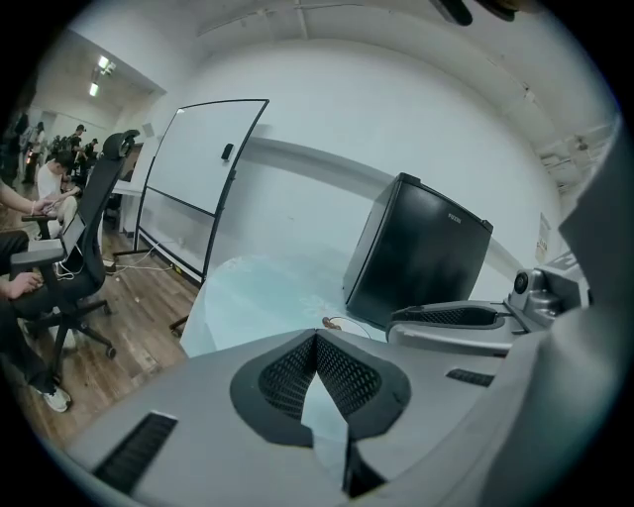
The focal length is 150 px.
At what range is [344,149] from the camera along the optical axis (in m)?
0.833

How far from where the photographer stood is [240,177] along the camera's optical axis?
109.1cm

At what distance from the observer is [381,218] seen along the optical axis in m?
0.418

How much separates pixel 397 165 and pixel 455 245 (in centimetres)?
70.3

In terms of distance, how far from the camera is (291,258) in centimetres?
111.5

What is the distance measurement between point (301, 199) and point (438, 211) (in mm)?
882

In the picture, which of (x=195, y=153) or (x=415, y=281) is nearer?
(x=415, y=281)

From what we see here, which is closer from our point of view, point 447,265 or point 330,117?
point 447,265

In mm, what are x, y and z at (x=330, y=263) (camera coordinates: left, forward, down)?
(-95, 1081, 69)

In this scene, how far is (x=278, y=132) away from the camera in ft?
2.846

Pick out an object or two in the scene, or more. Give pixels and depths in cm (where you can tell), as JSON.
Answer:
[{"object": "whiteboard", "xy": [209, 179], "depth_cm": 81.2}, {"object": "cup", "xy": [347, 322]}]

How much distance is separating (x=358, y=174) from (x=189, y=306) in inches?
67.35

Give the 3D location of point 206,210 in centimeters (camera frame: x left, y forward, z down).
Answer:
(73.3, 83.9, -29.2)

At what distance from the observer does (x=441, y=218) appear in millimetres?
360

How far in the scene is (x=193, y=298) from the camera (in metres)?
1.113

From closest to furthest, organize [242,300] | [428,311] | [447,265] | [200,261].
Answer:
1. [428,311]
2. [242,300]
3. [447,265]
4. [200,261]

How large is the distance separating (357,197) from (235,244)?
40.67 inches

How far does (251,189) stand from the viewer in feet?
3.580
